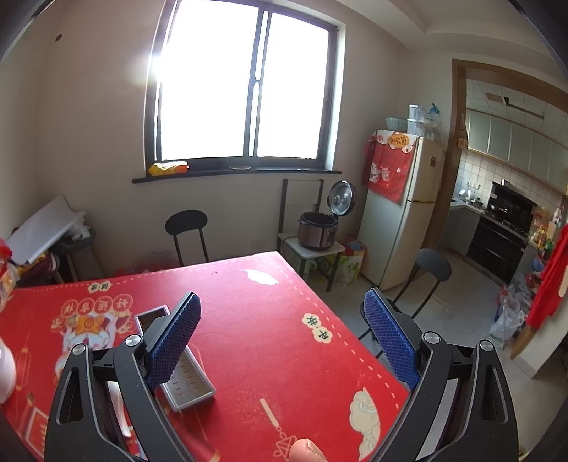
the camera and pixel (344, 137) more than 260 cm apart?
no
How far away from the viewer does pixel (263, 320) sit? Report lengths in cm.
~56.2 cm
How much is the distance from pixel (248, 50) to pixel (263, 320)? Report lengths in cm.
~165.5 cm
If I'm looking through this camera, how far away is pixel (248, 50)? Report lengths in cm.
~112.9 cm
